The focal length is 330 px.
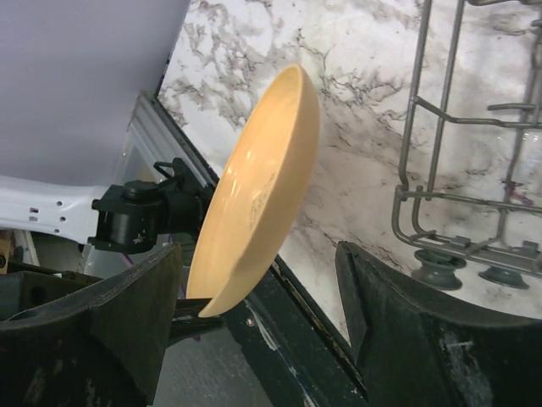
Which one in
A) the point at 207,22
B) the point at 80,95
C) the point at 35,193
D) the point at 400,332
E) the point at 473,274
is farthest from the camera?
the point at 80,95

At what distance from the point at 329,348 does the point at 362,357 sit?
269 mm

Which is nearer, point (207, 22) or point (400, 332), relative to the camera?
point (400, 332)

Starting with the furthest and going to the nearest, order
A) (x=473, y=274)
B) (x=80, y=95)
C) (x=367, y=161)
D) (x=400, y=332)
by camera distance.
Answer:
(x=80, y=95)
(x=367, y=161)
(x=473, y=274)
(x=400, y=332)

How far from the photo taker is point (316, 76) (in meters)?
0.359

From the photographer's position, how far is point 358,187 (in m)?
0.329

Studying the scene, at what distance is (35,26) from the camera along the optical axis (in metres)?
0.483

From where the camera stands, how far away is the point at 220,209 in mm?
306

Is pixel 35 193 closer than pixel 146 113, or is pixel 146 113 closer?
pixel 35 193

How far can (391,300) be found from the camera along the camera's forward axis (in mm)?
85

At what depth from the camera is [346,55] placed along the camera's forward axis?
333mm

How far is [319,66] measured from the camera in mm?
356

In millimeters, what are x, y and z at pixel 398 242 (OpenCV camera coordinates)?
(114, 34, 302)

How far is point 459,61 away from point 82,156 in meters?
0.664

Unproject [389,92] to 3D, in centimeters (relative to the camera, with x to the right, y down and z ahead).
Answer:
(10.7, -10.4, 30.4)

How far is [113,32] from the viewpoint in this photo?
1.776 ft

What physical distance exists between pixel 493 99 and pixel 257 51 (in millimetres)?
280

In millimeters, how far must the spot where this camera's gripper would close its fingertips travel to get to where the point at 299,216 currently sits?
235

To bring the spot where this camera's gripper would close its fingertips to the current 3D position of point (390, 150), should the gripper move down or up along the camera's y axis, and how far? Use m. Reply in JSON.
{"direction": "up", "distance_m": 0.070}

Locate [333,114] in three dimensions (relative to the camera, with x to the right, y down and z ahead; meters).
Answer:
(0.062, -0.095, 0.346)

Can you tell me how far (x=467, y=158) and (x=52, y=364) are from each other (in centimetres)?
28.7

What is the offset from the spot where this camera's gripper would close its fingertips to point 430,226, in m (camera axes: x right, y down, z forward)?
(0.140, -0.002, 0.133)

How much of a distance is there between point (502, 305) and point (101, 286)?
0.902 ft

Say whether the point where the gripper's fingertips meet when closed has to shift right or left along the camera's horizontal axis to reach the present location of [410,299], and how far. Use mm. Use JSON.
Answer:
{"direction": "right", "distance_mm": 39}

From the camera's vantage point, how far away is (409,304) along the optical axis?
78mm

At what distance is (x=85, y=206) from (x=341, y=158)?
0.964 ft

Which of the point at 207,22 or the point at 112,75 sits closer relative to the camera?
the point at 207,22
